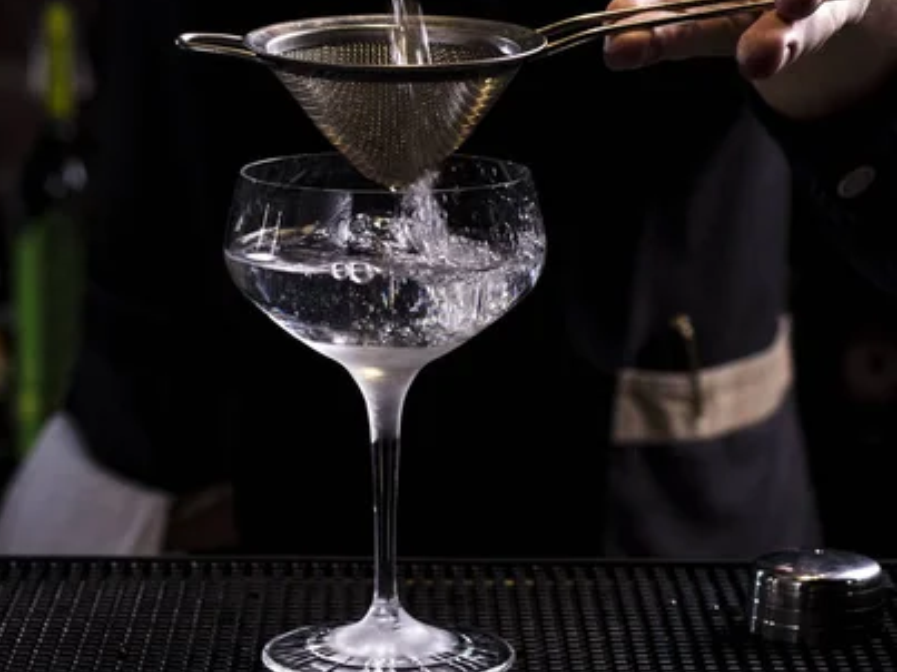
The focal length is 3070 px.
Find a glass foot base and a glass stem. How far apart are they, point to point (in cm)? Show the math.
Glass foot base: at (388, 657), depth ≈ 92.8 cm
Glass stem: at (386, 488), depth ≈ 96.0 cm
Offset in the image plane ≈ 4.8 cm
Depth offset = 96.0 - 92.8 = 3.2 cm
Straight-line distance = √(offset in the image plane² + depth offset²) = √(4.8² + 3.2²) = 5.8 cm
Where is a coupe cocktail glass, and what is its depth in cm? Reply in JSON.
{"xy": [386, 337], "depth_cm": 93.5}
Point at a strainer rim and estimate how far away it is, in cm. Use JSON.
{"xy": [397, 70], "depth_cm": 96.0}
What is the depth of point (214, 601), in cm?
98.9
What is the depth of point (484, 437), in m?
1.309
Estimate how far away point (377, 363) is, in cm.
95.1
